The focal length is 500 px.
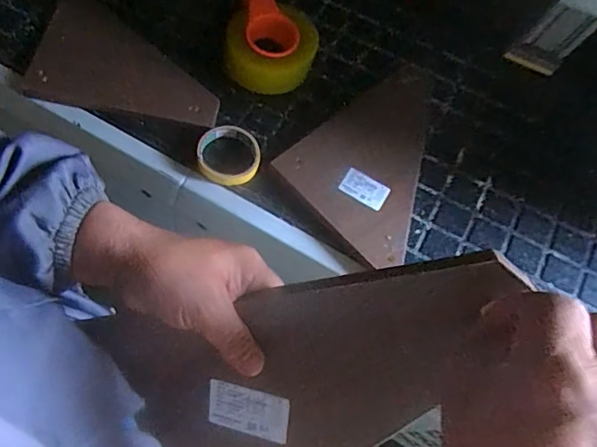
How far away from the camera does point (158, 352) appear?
0.40m

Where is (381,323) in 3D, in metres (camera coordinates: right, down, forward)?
(0.049, 0.064, 0.336)

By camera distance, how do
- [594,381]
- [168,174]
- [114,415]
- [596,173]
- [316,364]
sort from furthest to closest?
[596,173] > [168,174] > [316,364] > [114,415] > [594,381]

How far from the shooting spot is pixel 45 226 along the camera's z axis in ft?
1.04

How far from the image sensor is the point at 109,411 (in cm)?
31.4

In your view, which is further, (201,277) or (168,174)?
(168,174)

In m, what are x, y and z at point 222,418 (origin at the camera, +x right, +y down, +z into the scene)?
(-0.061, 0.151, 0.382)

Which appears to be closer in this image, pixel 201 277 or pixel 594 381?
pixel 594 381

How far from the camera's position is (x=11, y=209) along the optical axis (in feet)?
0.99

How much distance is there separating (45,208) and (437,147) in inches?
24.20

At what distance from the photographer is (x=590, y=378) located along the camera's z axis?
0.762 feet

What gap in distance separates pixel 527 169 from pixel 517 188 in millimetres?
42

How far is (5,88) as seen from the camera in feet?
2.31

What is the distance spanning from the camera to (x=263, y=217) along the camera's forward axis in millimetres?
715

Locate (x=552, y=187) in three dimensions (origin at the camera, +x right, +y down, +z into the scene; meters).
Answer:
(0.355, -0.052, 0.825)

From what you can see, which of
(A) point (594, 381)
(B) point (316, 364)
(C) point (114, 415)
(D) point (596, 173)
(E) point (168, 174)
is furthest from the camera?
(D) point (596, 173)

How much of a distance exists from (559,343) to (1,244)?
0.31 m

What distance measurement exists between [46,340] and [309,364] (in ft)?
0.58

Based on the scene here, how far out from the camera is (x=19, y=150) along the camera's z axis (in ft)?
1.06

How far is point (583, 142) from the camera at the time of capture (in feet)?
2.87

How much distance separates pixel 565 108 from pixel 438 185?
10.72 inches

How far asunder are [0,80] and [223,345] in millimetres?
640

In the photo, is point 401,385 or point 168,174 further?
point 168,174
